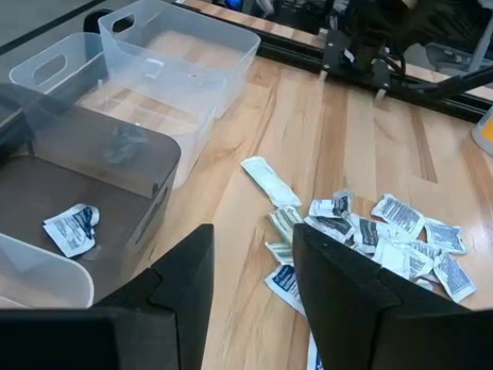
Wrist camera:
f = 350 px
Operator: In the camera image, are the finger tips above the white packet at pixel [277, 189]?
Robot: No.
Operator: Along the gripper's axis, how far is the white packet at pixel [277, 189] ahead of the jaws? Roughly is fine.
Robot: Roughly 0.28 metres ahead of the tips.
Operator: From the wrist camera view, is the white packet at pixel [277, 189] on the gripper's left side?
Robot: No
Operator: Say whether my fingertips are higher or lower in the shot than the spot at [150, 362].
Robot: The fingertips are higher in the shot.
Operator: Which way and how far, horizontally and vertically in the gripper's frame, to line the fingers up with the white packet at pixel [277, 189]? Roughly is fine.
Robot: The gripper should go 0.05 metres to the right and 0.09 metres down.
